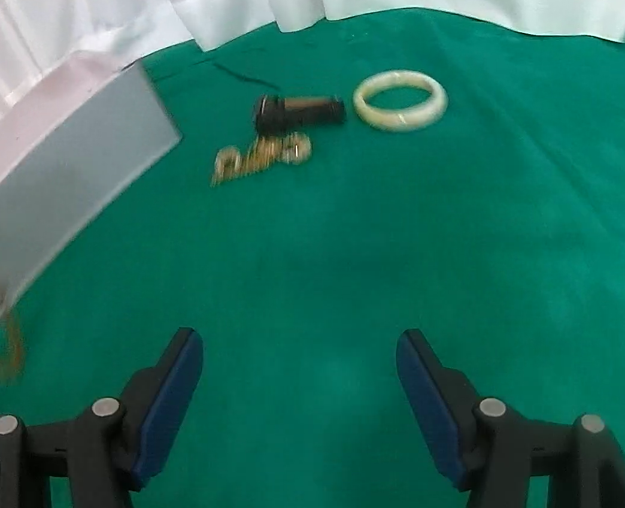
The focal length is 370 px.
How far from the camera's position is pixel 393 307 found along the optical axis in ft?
0.599

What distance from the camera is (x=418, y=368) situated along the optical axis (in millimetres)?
92

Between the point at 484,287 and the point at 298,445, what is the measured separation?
0.389ft

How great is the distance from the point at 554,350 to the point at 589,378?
0.082 ft

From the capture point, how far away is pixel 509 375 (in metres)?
0.145

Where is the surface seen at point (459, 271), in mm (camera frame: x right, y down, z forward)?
(77, 10, 182)

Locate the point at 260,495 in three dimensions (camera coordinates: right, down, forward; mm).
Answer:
(-23, 113, 143)

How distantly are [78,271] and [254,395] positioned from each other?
19.9 centimetres

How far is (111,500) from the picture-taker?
46mm

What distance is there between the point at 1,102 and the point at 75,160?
74.5 centimetres

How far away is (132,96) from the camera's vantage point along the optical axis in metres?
0.277

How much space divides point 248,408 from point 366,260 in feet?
0.333

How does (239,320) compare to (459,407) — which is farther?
(239,320)

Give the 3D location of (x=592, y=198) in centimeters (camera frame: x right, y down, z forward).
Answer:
(17.3, -3.1, 17.6)

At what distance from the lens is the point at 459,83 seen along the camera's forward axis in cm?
26.9

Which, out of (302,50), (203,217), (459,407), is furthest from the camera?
(302,50)

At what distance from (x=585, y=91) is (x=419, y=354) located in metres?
0.292

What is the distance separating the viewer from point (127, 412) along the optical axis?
2.73 inches

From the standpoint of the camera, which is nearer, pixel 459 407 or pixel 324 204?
pixel 459 407

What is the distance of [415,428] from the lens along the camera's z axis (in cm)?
14.6

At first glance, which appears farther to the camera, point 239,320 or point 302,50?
point 302,50

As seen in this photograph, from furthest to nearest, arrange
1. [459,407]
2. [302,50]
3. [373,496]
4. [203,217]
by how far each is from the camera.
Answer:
1. [302,50]
2. [203,217]
3. [373,496]
4. [459,407]

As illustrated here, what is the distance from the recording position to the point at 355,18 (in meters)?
0.403
